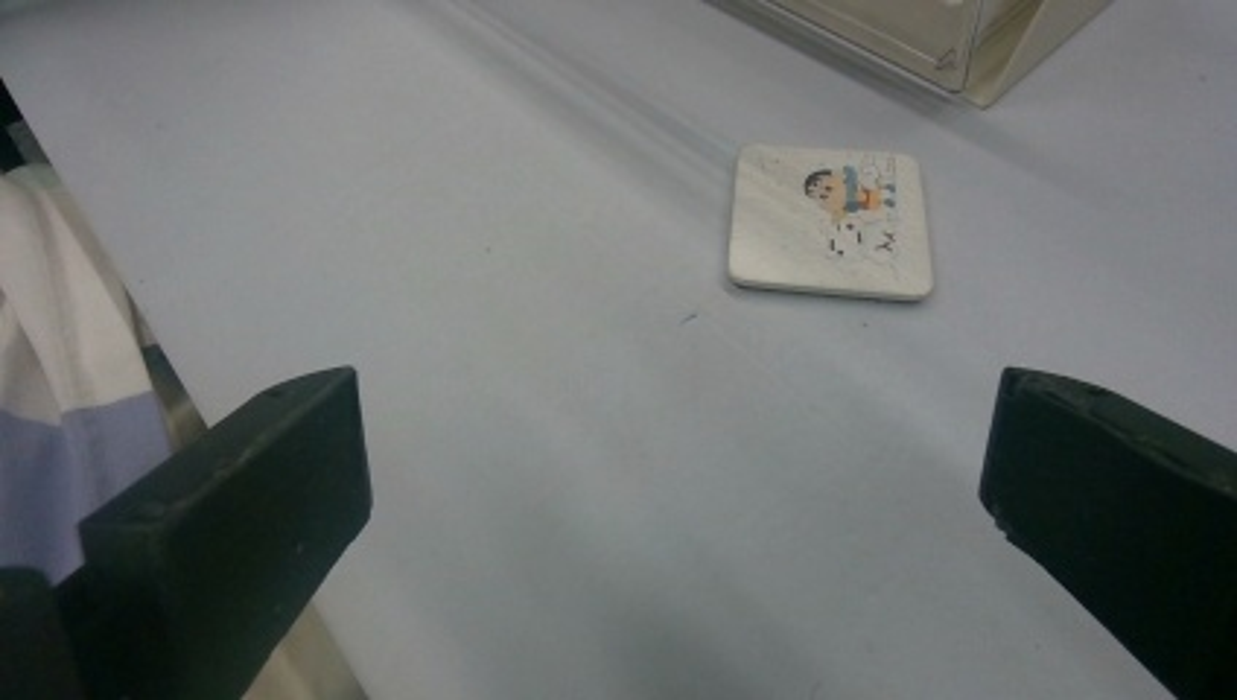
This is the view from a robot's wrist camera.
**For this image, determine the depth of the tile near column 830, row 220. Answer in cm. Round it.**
19 cm

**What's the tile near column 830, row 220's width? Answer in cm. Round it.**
6 cm

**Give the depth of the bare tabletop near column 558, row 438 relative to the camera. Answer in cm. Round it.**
17 cm

